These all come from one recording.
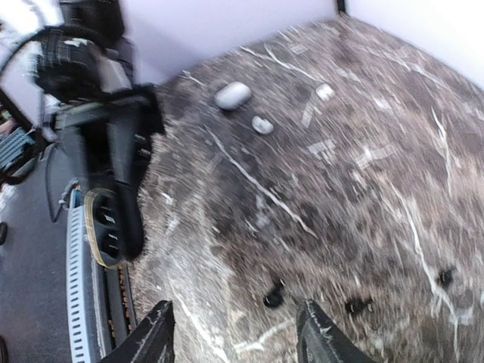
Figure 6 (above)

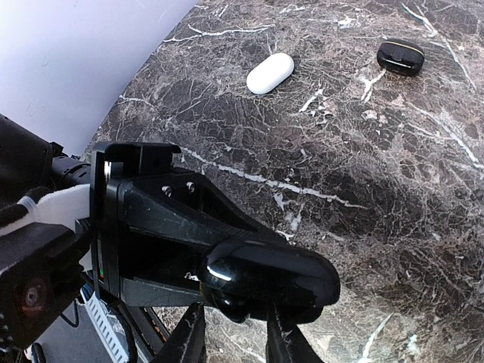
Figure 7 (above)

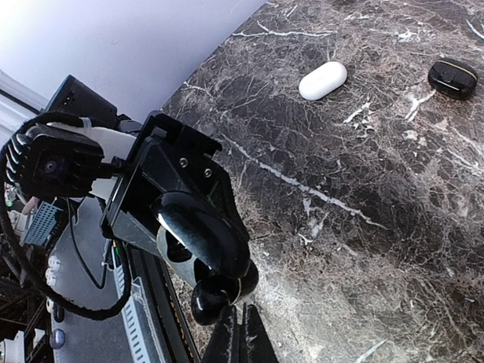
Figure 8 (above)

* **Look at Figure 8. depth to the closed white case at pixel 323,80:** 0.304m
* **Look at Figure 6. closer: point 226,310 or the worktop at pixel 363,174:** point 226,310
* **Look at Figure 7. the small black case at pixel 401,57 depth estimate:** 0.211m
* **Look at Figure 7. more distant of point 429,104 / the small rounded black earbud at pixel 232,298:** point 429,104
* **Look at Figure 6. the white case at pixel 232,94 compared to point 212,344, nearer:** point 212,344
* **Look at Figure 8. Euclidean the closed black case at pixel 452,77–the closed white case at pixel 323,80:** 0.155m
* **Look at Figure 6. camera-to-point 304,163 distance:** 0.346m
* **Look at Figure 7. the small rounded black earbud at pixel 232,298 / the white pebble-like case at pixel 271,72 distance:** 0.272m
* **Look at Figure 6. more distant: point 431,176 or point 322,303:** point 431,176
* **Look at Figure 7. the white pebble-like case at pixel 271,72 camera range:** 0.294m
